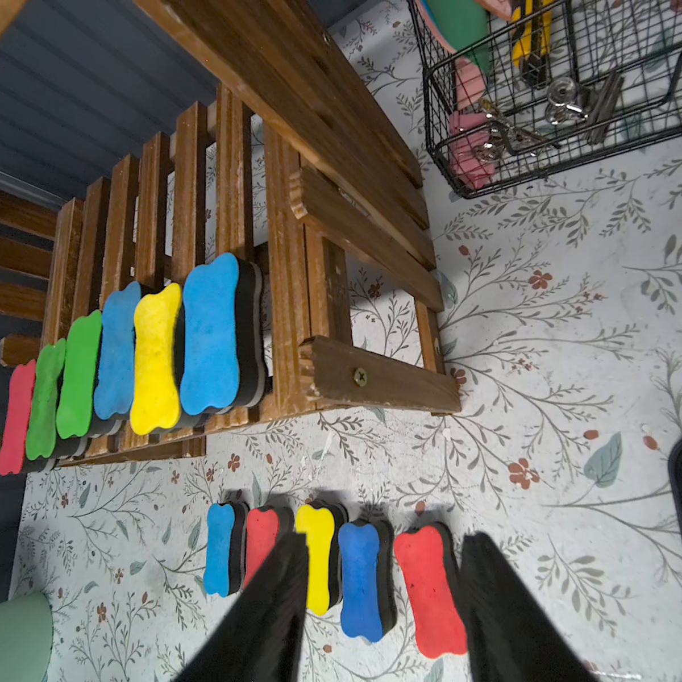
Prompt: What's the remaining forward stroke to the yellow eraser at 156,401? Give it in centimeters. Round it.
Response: 10 cm

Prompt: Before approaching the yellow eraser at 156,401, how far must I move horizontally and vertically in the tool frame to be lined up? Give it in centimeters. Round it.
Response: left by 12 cm / down by 3 cm

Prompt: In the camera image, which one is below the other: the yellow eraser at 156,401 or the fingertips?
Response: the fingertips

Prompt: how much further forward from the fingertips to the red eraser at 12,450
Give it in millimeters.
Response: 135 mm

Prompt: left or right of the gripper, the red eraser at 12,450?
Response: left

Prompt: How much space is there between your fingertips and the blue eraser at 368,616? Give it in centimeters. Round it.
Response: 22 cm

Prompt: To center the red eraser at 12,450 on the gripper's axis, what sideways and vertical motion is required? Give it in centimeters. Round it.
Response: left by 26 cm / down by 9 cm

